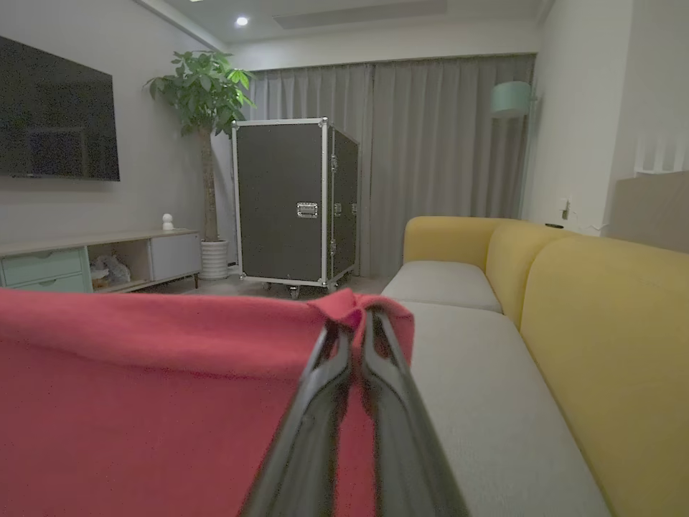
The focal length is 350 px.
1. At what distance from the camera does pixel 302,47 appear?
362.2 centimeters
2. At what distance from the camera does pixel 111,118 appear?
252.8 centimeters
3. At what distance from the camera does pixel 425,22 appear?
328.8 centimeters
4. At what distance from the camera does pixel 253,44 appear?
375.4 centimeters
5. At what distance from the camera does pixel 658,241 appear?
105.0 centimeters
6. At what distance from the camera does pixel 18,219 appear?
204.6 centimeters
